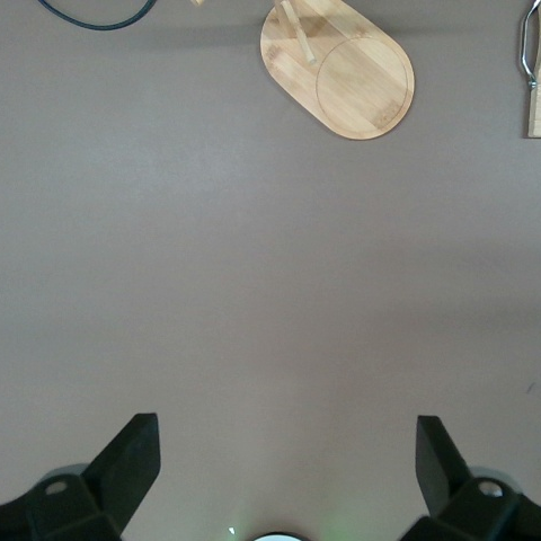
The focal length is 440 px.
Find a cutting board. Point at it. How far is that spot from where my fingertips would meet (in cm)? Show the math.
Where the fingertips would meet: pixel (287, 440), depth ≈ 16.4 cm
Cutting board: pixel (357, 83), depth ≈ 57.1 cm
Ahead = object depth − fingertip depth = 57.1 − 16.4 = 40.7 cm
Right of the fingertips ≈ 6.7 cm
Down from the fingertips ≈ -31.3 cm
Total distance = √(ahead² + right² + down²) = √(40.7² + 6.7² + (-31.3)²) = 51.8 cm
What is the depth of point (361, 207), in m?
0.608
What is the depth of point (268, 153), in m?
0.599
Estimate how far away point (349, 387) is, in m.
0.652
